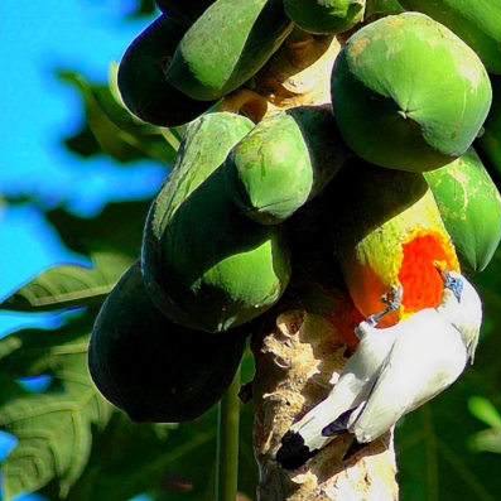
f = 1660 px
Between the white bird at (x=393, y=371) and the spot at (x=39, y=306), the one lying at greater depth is the spot at (x=39, y=306).
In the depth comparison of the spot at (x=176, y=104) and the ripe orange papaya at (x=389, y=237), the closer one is the ripe orange papaya at (x=389, y=237).
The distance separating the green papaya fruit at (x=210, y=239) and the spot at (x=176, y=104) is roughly 0.35m.
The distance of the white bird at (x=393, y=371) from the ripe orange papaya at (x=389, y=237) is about 0.20m.
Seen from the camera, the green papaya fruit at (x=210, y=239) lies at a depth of 1.64m.
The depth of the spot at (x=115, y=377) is 1.84m.
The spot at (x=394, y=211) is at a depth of 1.68m.
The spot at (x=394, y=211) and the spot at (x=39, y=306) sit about 0.97m from each other.
